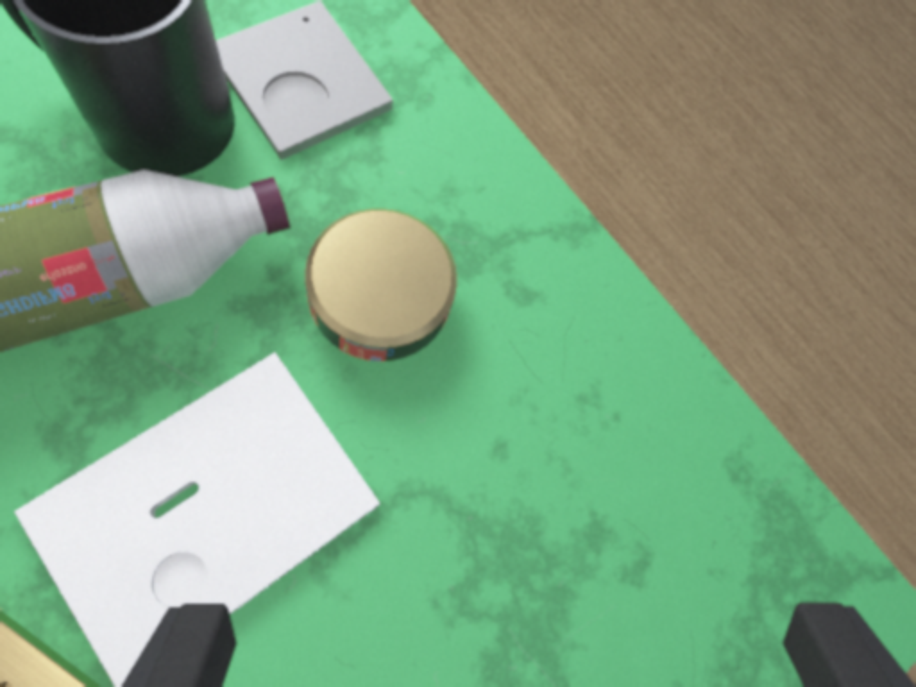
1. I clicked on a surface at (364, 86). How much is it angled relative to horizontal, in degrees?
0
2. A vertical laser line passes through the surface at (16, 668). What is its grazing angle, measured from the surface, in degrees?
90
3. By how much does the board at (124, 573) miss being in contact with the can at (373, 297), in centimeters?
2.8
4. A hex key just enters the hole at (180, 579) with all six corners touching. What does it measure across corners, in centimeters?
2.7
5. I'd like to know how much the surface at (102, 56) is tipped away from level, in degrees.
90
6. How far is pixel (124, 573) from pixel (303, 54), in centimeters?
32.9
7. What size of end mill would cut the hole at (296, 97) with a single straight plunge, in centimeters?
4.2
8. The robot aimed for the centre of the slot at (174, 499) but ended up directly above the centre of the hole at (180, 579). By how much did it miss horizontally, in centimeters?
3.9
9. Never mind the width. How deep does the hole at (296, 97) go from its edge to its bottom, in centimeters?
0.4
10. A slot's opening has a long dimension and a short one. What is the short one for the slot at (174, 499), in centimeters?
0.7
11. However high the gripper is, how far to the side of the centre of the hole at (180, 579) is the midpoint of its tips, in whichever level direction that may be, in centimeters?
11.4
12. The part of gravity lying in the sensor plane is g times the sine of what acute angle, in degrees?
21
